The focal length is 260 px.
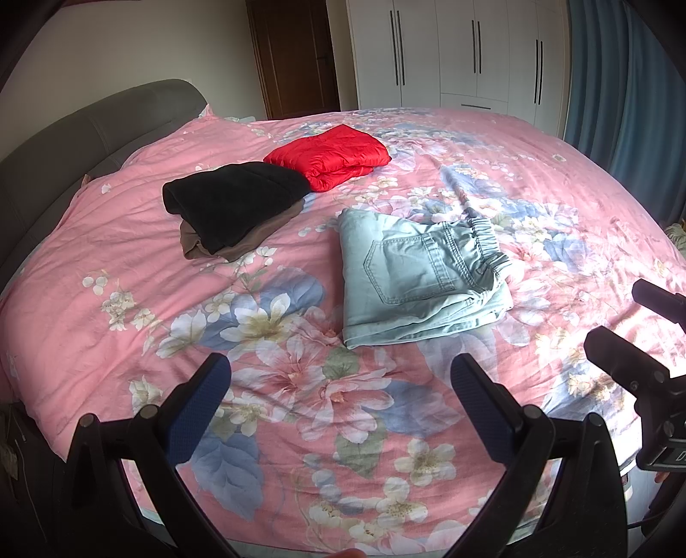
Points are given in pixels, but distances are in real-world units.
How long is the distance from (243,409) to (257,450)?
52 mm

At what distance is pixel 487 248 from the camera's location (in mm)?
310

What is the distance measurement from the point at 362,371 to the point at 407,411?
6.6cm

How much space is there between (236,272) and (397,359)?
29.0 centimetres

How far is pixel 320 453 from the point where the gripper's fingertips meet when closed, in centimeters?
15.8

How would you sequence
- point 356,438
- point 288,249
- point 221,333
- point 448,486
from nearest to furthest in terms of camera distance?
1. point 448,486
2. point 356,438
3. point 221,333
4. point 288,249

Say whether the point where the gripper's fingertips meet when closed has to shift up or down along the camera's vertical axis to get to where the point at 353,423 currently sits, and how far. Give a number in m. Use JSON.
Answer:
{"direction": "down", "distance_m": 0.107}

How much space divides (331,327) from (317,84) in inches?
131.88

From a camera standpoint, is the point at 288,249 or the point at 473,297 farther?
the point at 288,249

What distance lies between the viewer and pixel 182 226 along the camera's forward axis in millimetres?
469

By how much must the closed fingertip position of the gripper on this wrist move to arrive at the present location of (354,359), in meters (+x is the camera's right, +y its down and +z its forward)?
(0.012, 0.053, 0.155)

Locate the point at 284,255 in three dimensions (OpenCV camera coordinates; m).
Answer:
(-0.097, -0.041, 0.424)

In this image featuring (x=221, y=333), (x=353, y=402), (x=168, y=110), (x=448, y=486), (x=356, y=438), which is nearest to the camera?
(x=448, y=486)

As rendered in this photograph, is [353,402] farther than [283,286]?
No

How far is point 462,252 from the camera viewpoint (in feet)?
1.059

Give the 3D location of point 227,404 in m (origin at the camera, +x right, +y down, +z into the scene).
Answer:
(-0.133, 0.141, 0.256)

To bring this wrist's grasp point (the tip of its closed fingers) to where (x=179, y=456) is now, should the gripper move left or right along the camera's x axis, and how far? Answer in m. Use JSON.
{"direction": "left", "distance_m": 0.053}

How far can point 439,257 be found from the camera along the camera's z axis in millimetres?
343

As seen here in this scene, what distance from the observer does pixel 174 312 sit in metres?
0.357

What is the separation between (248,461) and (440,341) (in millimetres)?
253

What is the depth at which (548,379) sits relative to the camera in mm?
225

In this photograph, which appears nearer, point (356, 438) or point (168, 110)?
point (356, 438)

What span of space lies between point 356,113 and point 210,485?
150.5cm

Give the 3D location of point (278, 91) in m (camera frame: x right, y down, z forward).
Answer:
(-0.828, -2.386, 2.618)

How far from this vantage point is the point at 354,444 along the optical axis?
0.218m

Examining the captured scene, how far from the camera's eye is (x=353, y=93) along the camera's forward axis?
2178 mm

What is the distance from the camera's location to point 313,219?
0.480m
